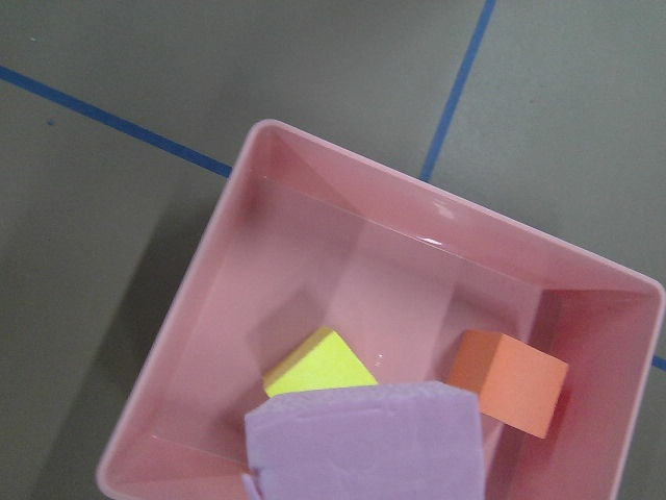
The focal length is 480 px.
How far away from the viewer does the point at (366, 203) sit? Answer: Approx. 38.6 centimetres
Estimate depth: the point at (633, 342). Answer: Approx. 36.6 centimetres
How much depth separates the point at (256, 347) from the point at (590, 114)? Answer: Approx. 8.6 centimetres
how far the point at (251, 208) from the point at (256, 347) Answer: Approx. 11.4 centimetres
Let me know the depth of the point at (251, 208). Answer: Approx. 40.2 centimetres
